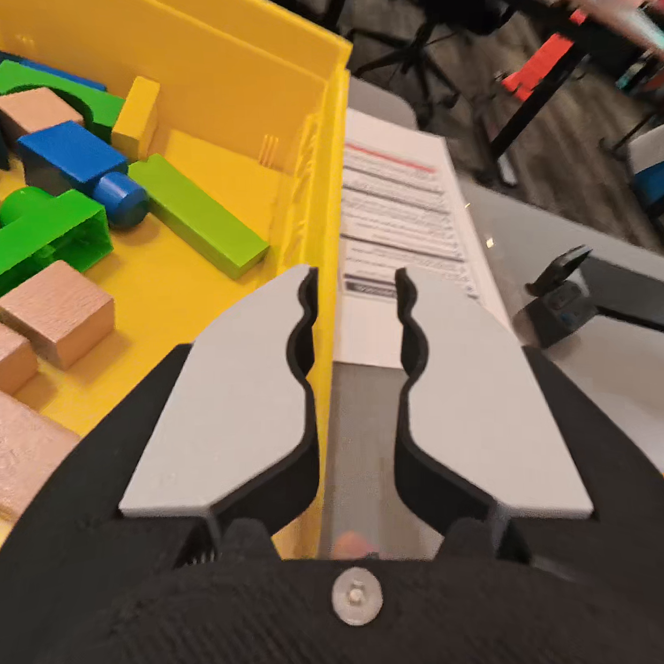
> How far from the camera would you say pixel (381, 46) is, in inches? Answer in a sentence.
The range from the camera to pixel (381, 46) is 88.7 in.
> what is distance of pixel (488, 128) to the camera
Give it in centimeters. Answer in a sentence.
The estimated depth of pixel (488, 128) from the camera is 225.1 cm.
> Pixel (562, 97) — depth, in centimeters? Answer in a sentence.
Pixel (562, 97) is at a depth of 310.5 cm.
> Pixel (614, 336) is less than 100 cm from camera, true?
Yes.
